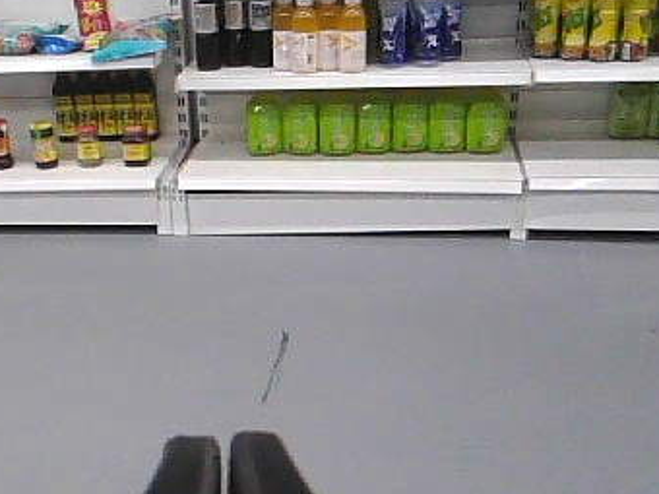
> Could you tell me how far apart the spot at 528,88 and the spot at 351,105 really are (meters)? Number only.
0.51
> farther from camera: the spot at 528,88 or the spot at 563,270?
spot at 528,88
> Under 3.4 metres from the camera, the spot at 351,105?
Yes.
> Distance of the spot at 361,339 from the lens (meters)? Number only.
2.05
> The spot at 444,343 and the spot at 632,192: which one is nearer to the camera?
spot at 444,343
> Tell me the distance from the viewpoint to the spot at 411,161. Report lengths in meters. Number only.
2.62
